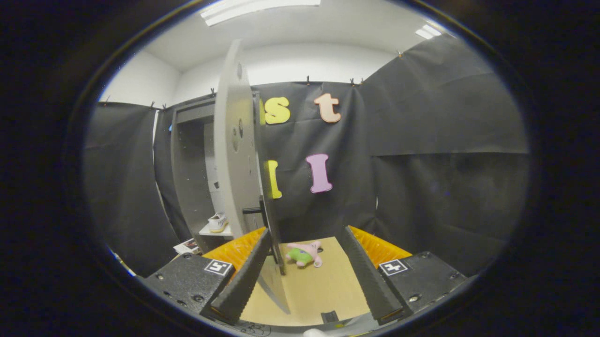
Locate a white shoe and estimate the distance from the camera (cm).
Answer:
(217, 222), 54.2 cm

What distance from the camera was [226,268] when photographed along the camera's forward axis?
0.06 metres

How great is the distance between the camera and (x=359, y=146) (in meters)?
1.07

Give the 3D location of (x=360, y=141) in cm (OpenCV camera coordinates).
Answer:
(42.2, -25.3, 107.1)

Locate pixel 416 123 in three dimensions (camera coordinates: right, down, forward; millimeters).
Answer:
(627, -300, 633)

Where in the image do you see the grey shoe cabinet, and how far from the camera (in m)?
[187, 164], 0.551 m

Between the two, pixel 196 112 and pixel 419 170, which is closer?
pixel 196 112

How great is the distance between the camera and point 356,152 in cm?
108.0

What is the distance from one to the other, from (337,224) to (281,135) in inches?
34.93

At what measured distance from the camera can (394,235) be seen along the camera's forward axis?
85.5 cm

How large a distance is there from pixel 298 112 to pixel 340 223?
3.374ft

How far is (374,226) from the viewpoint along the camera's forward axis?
108.7 cm

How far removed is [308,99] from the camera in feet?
3.44

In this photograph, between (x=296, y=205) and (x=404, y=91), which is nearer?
(x=404, y=91)

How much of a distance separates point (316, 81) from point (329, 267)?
59.03 inches

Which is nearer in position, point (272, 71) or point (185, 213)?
point (185, 213)

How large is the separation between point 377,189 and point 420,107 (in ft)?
2.49

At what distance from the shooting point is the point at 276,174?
3.413ft

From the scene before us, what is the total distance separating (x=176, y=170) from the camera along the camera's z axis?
45.7 centimetres
